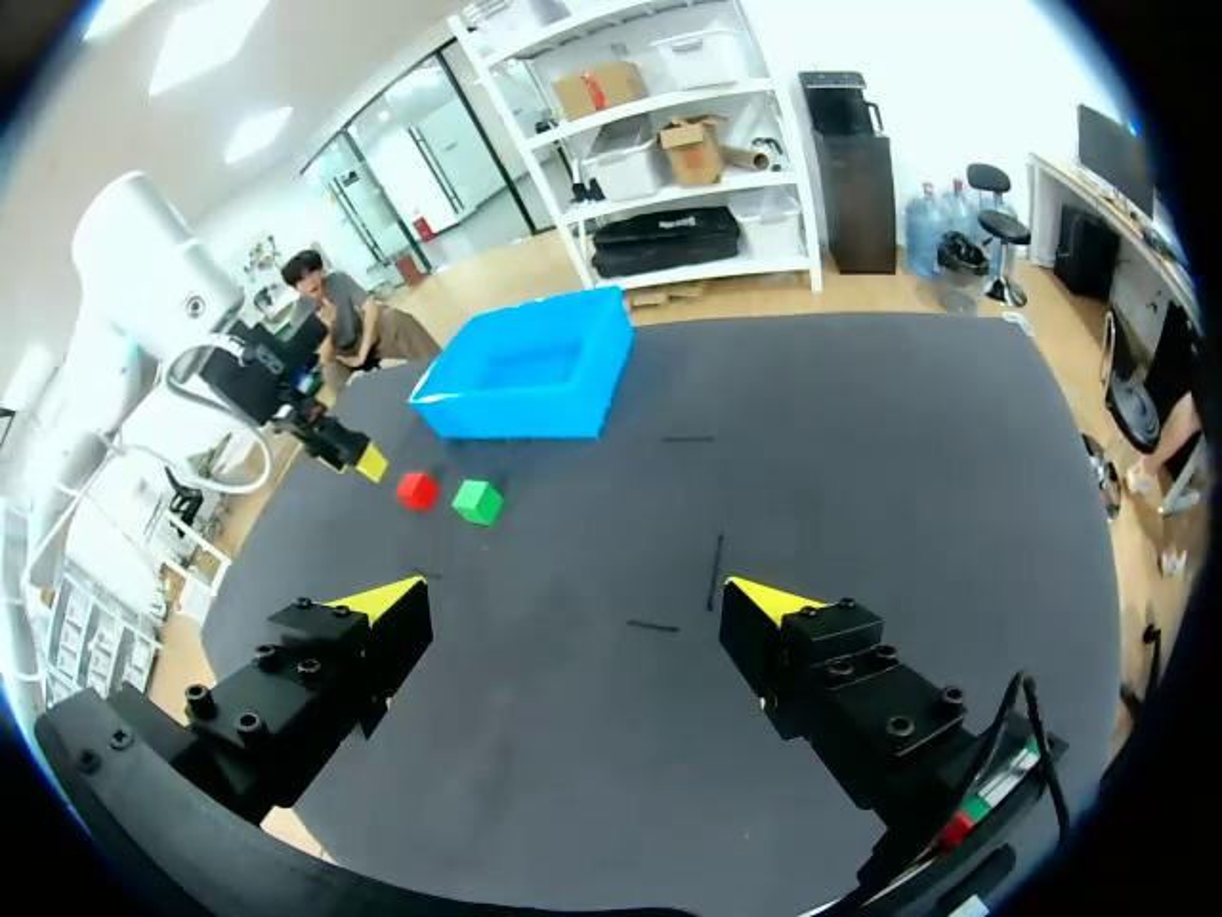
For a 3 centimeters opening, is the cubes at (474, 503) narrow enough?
no
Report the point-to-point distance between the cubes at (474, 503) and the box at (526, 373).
about 21.2 centimeters
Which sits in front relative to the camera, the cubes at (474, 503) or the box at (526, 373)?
the cubes
